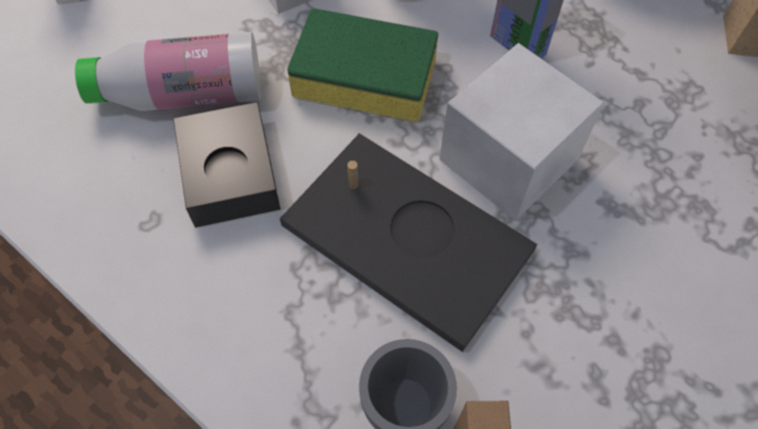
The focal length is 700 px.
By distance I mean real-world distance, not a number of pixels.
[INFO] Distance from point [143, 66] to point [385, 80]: 15.6 cm
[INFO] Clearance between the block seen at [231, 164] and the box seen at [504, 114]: 10.9 cm
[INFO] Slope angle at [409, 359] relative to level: 83°
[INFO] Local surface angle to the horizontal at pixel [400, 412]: 0°
